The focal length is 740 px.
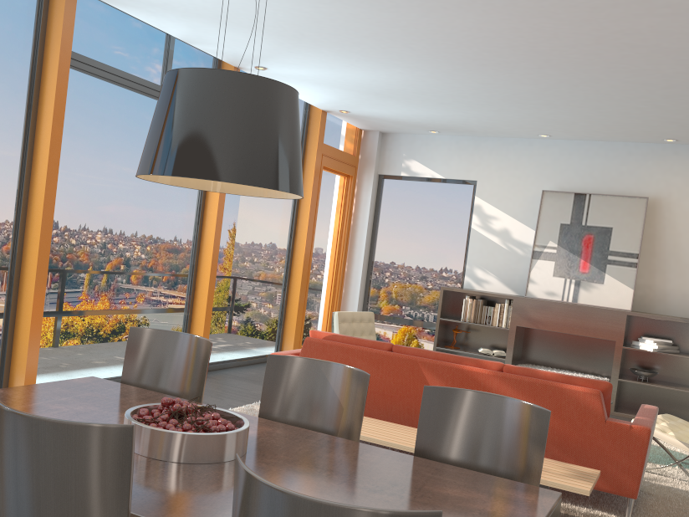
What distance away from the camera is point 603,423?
446cm

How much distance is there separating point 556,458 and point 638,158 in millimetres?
5452

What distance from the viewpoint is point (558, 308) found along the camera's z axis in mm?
8632

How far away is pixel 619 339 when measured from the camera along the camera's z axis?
835 centimetres

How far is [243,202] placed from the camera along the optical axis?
8.18 metres

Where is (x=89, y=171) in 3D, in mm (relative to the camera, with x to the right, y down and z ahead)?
(-2106, -714, 6045)

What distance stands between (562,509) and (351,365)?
5.32 ft

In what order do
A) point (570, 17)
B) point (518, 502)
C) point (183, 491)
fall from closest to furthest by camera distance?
point (183, 491) < point (518, 502) < point (570, 17)

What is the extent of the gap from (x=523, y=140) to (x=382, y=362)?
542 cm

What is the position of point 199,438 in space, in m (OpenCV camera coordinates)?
(-0.46, 0.57, 2.32)

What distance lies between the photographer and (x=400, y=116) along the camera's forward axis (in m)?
9.05

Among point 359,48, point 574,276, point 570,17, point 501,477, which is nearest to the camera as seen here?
point 501,477

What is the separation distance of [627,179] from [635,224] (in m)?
0.60

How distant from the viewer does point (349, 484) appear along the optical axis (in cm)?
232

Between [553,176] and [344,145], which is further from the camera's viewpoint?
[344,145]

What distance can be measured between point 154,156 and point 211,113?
230mm

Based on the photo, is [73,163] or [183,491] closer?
[183,491]

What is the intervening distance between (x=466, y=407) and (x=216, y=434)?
1.02 metres

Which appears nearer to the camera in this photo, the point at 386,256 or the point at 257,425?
the point at 257,425

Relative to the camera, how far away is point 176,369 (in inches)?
136

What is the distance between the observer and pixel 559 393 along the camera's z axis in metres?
4.55

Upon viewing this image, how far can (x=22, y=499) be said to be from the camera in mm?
1746

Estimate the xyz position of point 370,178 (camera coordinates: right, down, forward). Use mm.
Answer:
(360, -1101, 10287)
